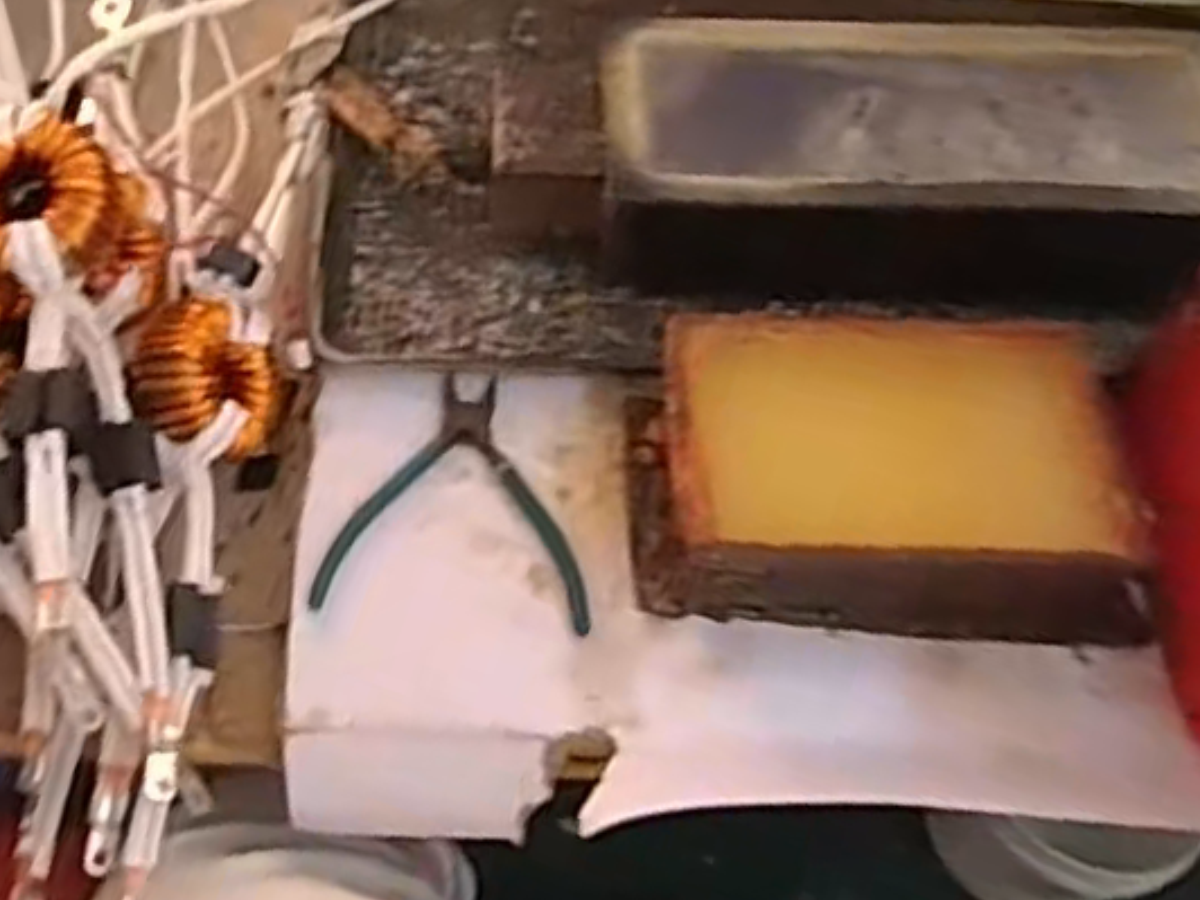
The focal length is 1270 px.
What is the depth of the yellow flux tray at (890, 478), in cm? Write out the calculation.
Edges: (627, 475), (1136, 492)
Physical size ≈ 23.7 cm
Apparent size = sqrt((1136 - 627)^2 + (492 - 475)^2) = 509 px
Depth = focal length * physical size / apparent size = 1270 * 23.7 / 509 = 59.1 cm
